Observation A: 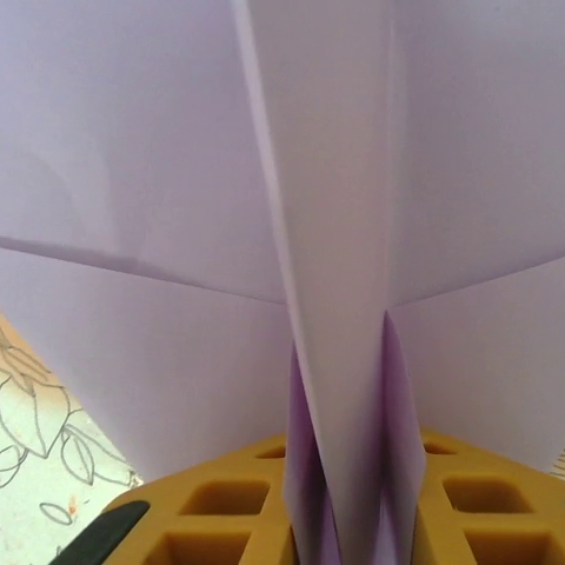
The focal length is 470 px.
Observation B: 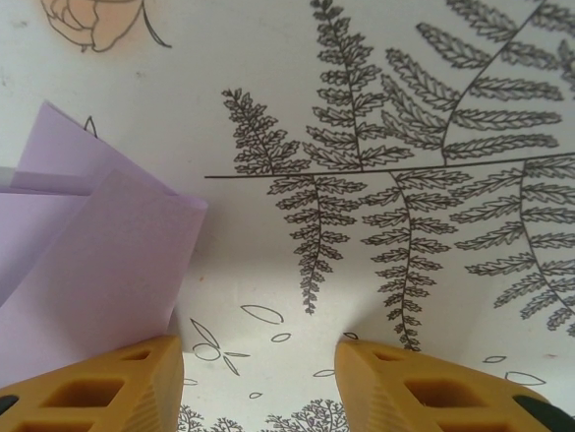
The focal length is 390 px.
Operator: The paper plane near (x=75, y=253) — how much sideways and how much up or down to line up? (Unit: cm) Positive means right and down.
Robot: (-3.8, -3.0)
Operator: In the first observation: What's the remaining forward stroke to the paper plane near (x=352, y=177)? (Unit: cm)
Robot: 1.8
